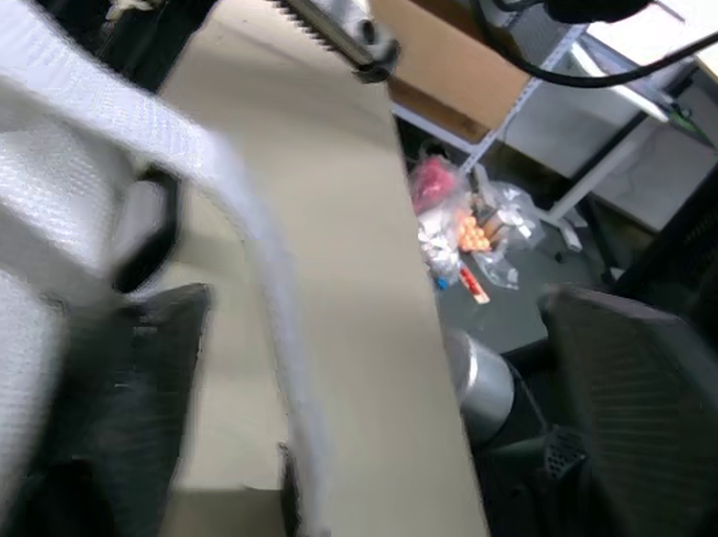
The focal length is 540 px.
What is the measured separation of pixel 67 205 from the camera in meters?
0.061

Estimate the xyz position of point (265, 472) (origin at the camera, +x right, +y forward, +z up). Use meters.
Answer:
(-0.021, 0.118, -0.045)

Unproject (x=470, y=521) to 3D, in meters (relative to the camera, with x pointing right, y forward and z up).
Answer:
(0.029, 0.140, -0.066)

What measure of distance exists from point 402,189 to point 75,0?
0.511 feet

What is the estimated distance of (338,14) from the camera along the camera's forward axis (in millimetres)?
129

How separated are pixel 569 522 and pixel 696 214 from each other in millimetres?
299

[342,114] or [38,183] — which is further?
[342,114]

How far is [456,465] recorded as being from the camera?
150 millimetres

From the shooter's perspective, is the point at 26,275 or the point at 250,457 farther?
the point at 250,457

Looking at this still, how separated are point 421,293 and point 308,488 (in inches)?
3.84

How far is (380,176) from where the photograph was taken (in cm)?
23.6

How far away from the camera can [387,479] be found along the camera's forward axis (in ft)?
0.440

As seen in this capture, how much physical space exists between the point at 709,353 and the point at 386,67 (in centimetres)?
10.2

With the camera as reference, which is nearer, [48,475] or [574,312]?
[48,475]

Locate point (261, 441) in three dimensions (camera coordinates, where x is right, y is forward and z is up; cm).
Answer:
(-2.3, 12.2, -4.0)

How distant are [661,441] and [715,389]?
1.0 centimetres

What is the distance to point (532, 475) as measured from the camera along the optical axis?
0.885 ft

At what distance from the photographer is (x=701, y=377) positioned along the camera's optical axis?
68 mm

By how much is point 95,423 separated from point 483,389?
0.993 feet

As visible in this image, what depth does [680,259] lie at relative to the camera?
1.462 ft

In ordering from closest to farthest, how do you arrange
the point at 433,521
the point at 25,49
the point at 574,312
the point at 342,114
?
the point at 25,49, the point at 574,312, the point at 433,521, the point at 342,114

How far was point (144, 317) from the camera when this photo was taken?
0.240 ft

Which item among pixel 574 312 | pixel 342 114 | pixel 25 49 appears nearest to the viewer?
pixel 25 49
